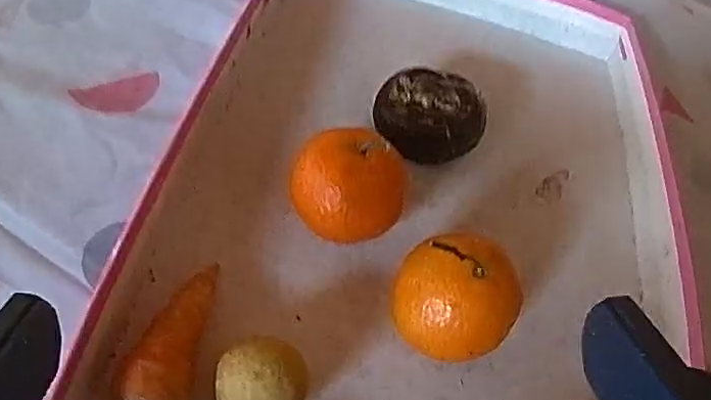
[request] Reading the photo row by row from the top, which of the carrot or the dark round fruit seen at (429, 114) would you reach first?
[reply] the dark round fruit
[request] If a pointer landed on the dark round fruit seen at (429, 114) when it was meant for the pale round fruit seen at (259, 372), which direction would correct it, left or right?
[reply] left
[request] Would a student be correct in claiming the camera is closer to the carrot than to the dark round fruit seen at (429, 114)?
[reply] yes
[request] If you stood facing the lens, would the carrot be on your right compared to the dark round fruit seen at (429, 114)?
[reply] yes
[request] If the photo is rotated 90 degrees clockwise, which ends up farther right: the dark round fruit seen at (429, 114) or the carrot?
[reply] the dark round fruit
[request] When the carrot is dragged toward the photo's centre, which side of it leads, left or right?
[reply] right
